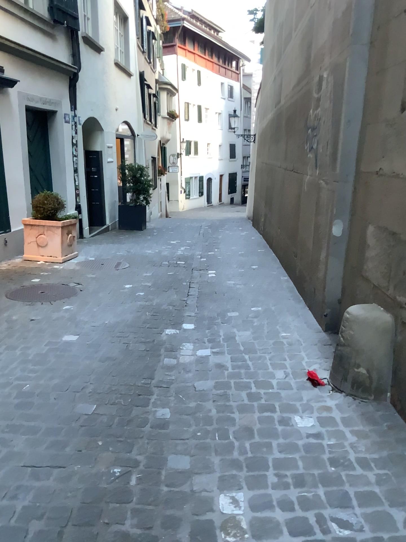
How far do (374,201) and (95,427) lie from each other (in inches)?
81.4

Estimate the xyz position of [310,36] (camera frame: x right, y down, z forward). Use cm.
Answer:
(104, -219, 430)

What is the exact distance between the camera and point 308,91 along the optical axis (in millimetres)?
4320

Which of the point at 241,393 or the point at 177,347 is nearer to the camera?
the point at 241,393

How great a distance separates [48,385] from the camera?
2.56 m

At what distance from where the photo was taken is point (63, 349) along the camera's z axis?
308 centimetres

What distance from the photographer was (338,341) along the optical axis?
2.64 metres

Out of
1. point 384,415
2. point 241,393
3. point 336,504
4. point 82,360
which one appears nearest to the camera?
point 336,504

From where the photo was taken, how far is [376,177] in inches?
109

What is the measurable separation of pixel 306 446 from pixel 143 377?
108cm

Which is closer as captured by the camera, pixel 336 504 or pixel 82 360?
pixel 336 504

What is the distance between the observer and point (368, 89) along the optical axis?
9.32 feet

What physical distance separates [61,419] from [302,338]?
1.84 metres

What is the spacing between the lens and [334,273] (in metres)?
3.36

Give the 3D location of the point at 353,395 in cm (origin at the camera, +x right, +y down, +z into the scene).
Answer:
(83, 72, 248)

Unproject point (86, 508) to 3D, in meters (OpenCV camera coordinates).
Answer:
(-0.42, 0.89, 1.65)

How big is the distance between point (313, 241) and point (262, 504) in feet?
8.81

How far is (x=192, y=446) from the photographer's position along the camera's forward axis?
2.04 meters

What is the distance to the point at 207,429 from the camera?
2.18m

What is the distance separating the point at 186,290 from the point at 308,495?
3.15 meters

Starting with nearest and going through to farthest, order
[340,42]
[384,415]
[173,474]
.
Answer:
[173,474], [384,415], [340,42]

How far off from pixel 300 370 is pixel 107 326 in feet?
5.17

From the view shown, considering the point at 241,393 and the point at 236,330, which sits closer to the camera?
the point at 241,393
